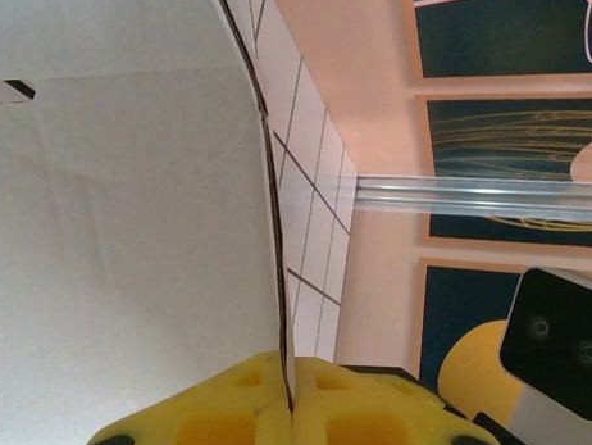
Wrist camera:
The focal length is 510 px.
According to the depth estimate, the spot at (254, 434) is 2.7 in from the camera.
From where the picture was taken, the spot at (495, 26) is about 16.0 in away.
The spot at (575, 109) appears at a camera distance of 20.1 in.
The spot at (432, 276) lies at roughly 28.6 in from the camera.
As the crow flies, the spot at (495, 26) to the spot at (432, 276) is 15.7 in.
